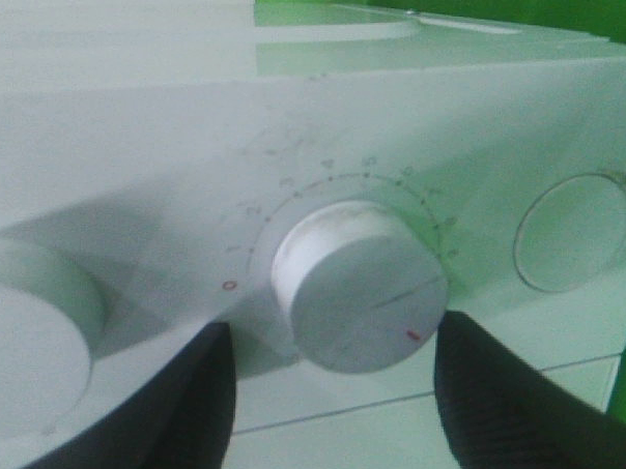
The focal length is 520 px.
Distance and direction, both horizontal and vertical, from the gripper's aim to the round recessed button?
Right: 2.6 inches / up: 0.8 inches.
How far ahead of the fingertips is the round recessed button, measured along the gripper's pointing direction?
0.9 inches.
